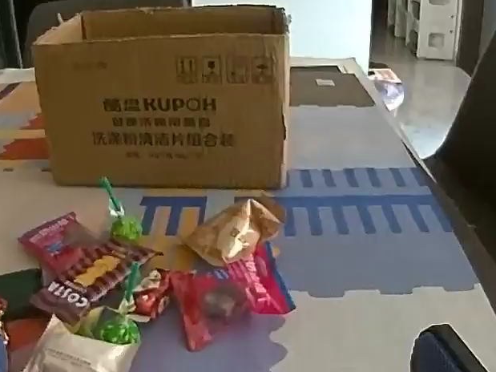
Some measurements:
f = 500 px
Which way, right or left, is the correct direction to pan the camera to centre the open cardboard box at 166,101? Left
Stitching this image onto the left end of a panorama, would the open cardboard box at 166,101 sit nearer the stitch line than the far edge? No
